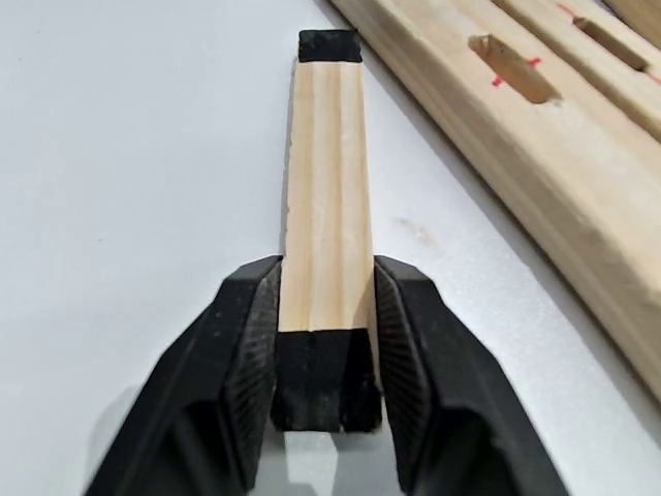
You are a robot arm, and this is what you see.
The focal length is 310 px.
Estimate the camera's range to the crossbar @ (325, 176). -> 11.1cm from the camera.
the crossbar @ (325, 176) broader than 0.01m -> Yes.
